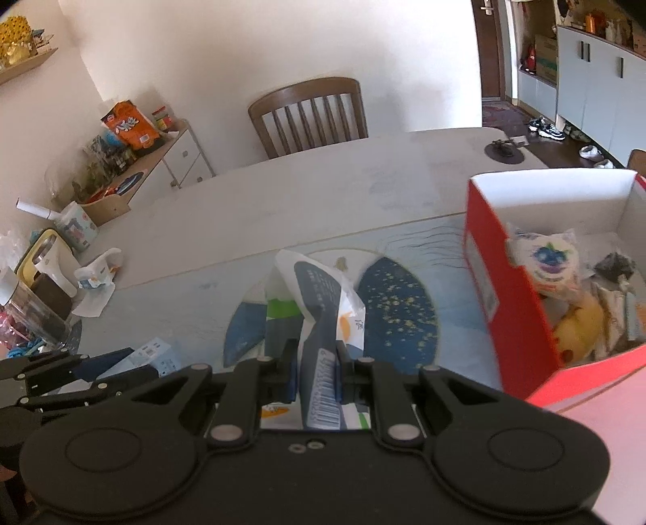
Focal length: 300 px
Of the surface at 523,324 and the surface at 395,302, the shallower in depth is the surface at 523,324.
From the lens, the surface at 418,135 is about 55.7 centimeters away.
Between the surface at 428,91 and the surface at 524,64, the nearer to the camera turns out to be the surface at 428,91.
